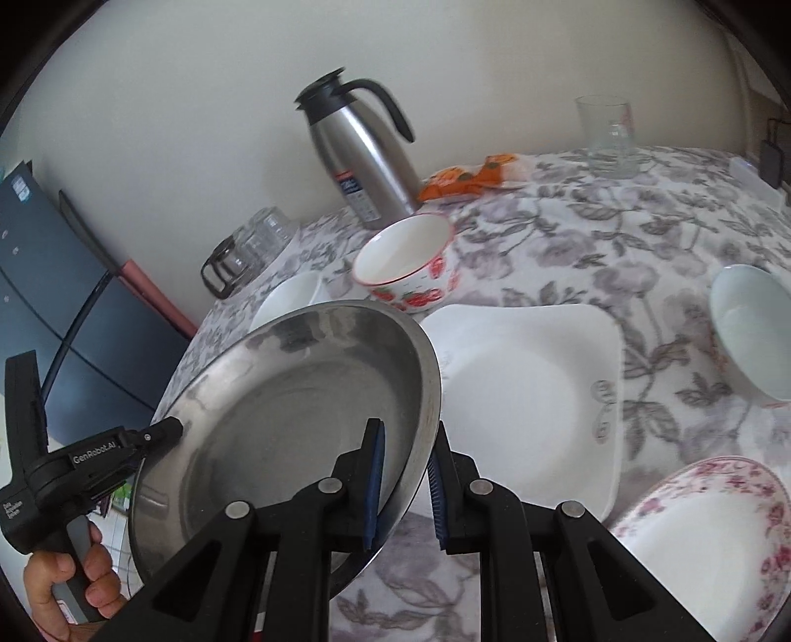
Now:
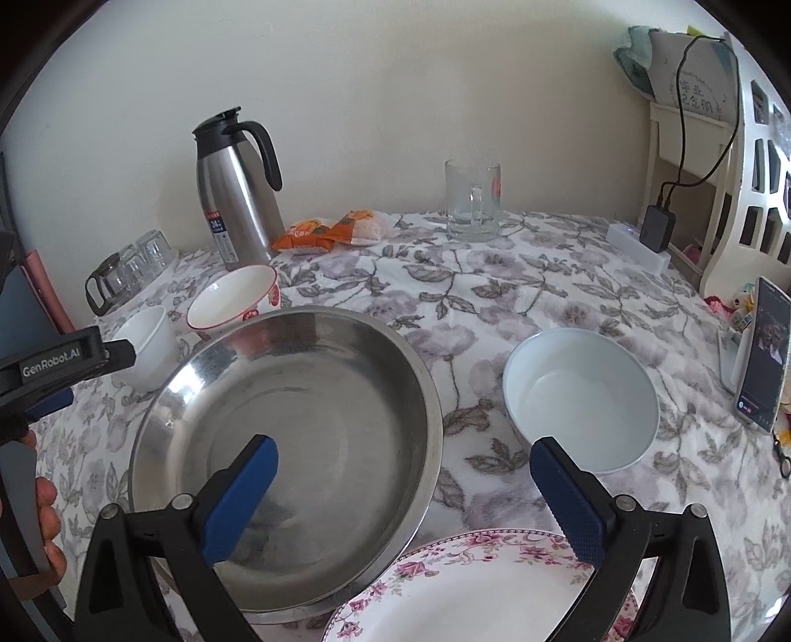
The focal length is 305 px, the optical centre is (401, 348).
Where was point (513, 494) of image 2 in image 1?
[714, 426]
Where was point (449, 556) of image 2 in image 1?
[677, 489]
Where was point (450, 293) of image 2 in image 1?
[620, 230]
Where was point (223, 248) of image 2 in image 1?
[360, 207]
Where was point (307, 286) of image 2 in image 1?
[472, 232]
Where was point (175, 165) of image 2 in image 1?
[275, 142]
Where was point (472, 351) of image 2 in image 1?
[659, 287]
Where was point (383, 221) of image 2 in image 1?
[527, 163]
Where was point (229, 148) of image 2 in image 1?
[343, 110]
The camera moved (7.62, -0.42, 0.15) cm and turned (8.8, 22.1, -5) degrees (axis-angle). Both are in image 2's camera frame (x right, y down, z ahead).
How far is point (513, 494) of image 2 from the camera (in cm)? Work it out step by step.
Same point in image 1: (714, 426)
Lens distortion: too large to triangulate
Depth ≈ 17.4 cm
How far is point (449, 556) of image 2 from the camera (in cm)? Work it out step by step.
Same point in image 1: (677, 489)
Lens distortion: too large to triangulate
Depth ≈ 13.9 cm
